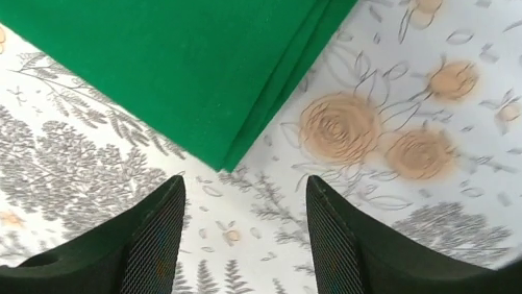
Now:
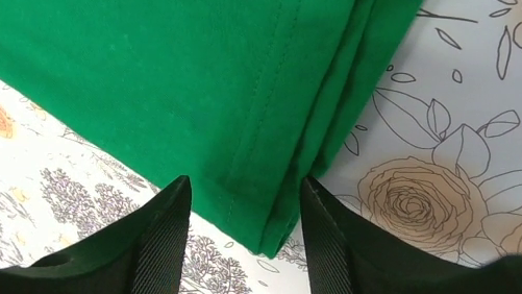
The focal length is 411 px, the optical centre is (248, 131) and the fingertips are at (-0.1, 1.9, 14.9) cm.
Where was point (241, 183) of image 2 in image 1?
[219, 108]
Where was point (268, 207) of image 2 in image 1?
[236, 131]
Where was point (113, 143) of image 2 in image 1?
[98, 72]
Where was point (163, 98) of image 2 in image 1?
[158, 36]
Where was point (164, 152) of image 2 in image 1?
[150, 82]
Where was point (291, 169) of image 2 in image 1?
[260, 98]
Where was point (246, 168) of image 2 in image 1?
[225, 96]
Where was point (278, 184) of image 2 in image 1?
[248, 111]
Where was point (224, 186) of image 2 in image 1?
[204, 109]
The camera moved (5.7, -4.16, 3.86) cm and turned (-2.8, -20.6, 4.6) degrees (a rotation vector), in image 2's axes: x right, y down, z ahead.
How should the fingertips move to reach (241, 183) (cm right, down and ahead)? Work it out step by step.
Match in image 1: (219, 108)
Lens distortion: small
With the camera's turn undone = (219, 108) rotated by (2.8, 20.6, -4.6) degrees = (368, 83)
Parallax in x = 368 - 241 = 127 px
Pixels from centre = 368 - 248 = 120 px
Depth = (focal length · move right - pixels from centre · move ahead) / parallax = (411 · 5.7 - 120 · 3.86) / 127 = (2342.7 - 463.2) / 127 = 1879.5 / 127 = 14.8 cm
Right of the camera = (x - centre x) · depth / focal length = (241 - 248) · 14.8 / 411 = -0.3 cm
Down from the camera = (y - centre y) · depth / focal length = (183 - 131) · 14.8 / 411 = 1.9 cm
From the fingertips = (right, down, depth) - fingertips = (-0.3, 1.9, 14.8) - (-0.1, 1.9, 14.9) = (-0.2, 0.0, -0.1) cm
Is that point where the fingertips would close? yes
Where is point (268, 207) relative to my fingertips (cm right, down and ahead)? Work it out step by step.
Match in image 1: (236, 131)
Lens distortion: small
With the camera's turn undone = (236, 131) rotated by (2.8, 20.6, -4.6) degrees = (388, 105)
Parallax in x = 388 - 268 = 120 px
Pixels from centre = 388 - 248 = 140 px
Depth = (focal length · move right - pixels from centre · move ahead) / parallax = (411 · 5.7 - 140 · 3.86) / 120 = (2342.7 - 540.4) / 120 = 1802.3 / 120 = 15.0 cm
Right of the camera = (x - centre x) · depth / focal length = (268 - 248) · 15.0 / 411 = 0.7 cm
Down from the camera = (y - centre y) · depth / focal length = (207 - 131) · 15.0 / 411 = 2.8 cm
From the fingertips = (right, down, depth) - fingertips = (0.7, 2.8, 15.0) - (-0.1, 1.9, 14.9) = (0.8, 0.9, 0.1) cm
Is that point where the fingertips would close? yes
